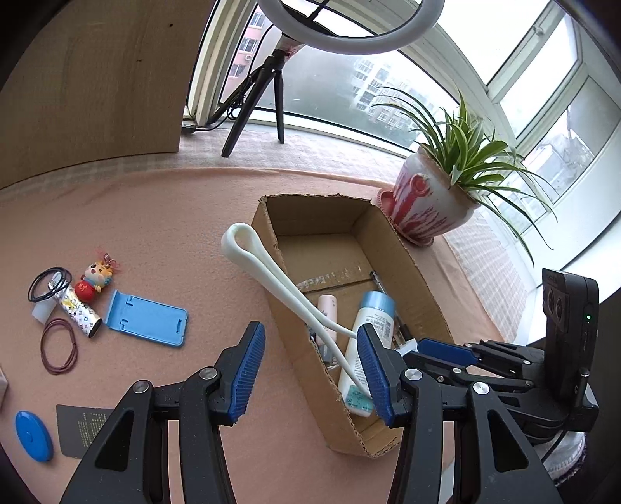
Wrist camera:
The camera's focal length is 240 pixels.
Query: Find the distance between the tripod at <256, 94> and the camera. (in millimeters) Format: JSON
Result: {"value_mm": 297}
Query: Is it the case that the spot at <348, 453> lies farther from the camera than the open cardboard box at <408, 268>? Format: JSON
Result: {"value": false}
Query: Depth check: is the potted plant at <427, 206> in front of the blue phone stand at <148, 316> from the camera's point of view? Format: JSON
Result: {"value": false}
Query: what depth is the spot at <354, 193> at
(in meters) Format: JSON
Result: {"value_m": 0.436}
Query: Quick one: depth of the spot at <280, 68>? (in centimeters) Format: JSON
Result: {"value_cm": 28.6}
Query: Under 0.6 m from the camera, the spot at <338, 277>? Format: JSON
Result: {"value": true}
